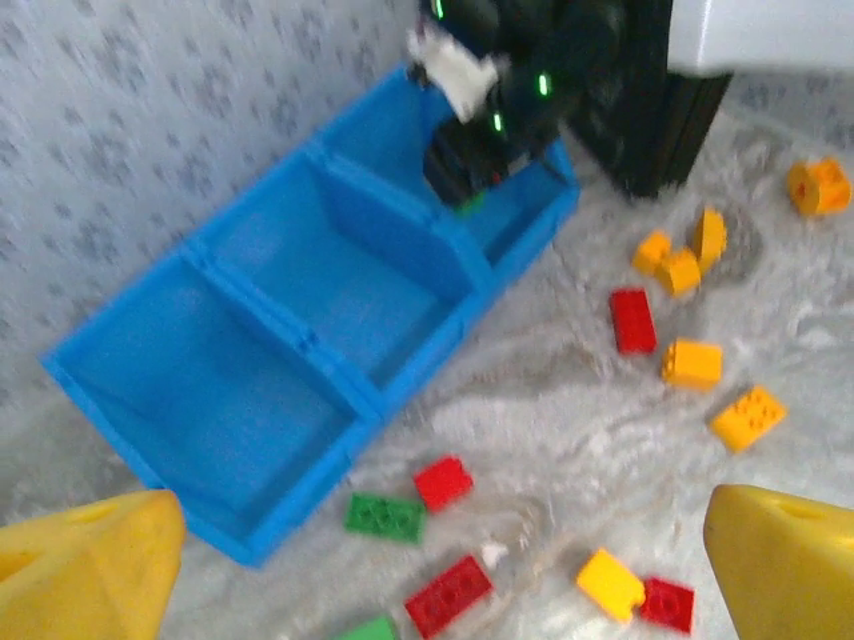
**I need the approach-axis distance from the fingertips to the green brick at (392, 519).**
Looks like 24.9 centimeters.

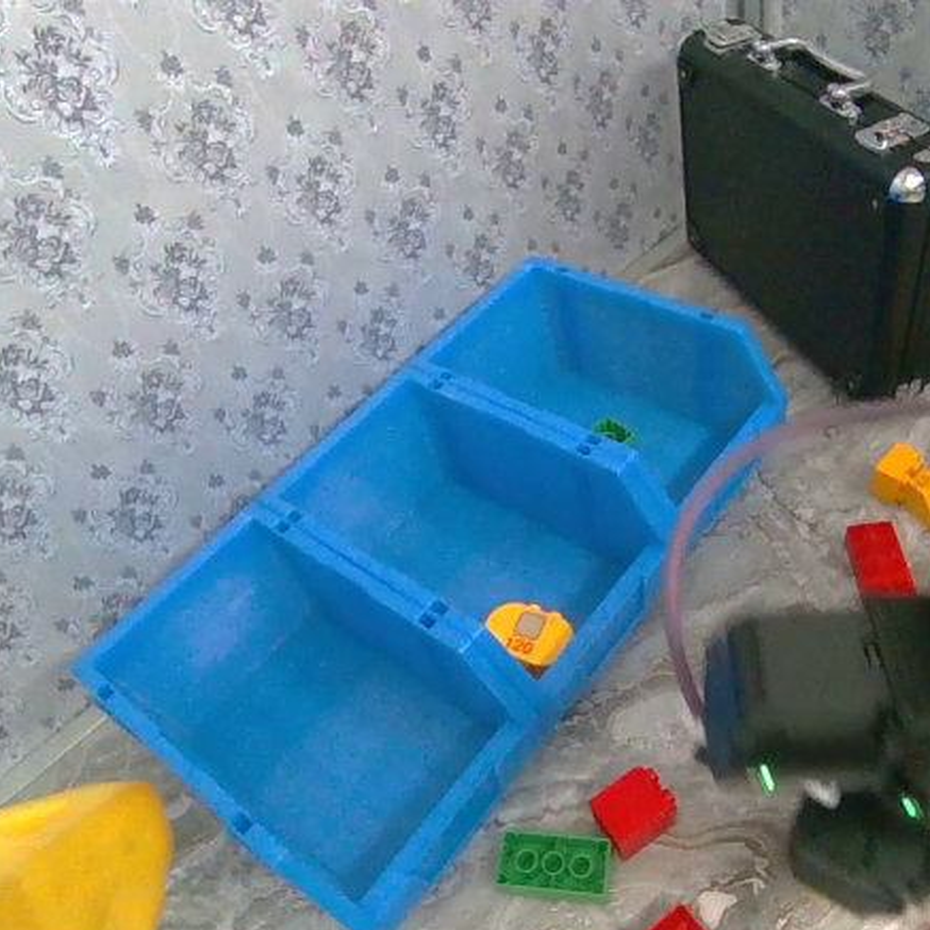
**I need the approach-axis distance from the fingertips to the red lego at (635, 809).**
Looks like 28.9 centimeters.

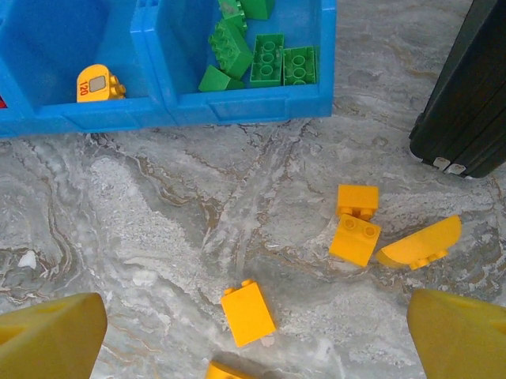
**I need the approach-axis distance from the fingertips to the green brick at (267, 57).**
Looks like 28.7 centimeters.

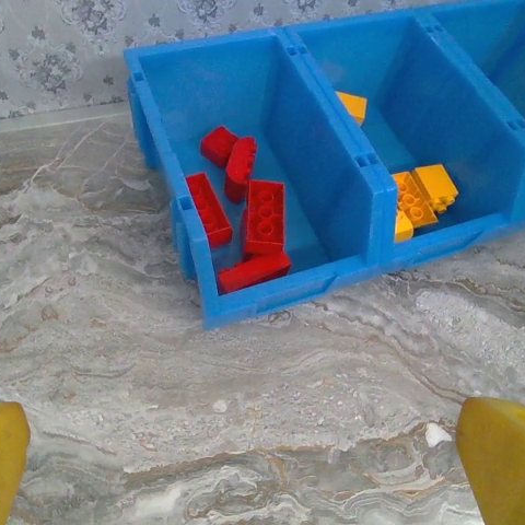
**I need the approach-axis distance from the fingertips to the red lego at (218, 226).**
Looks like 29.1 centimeters.

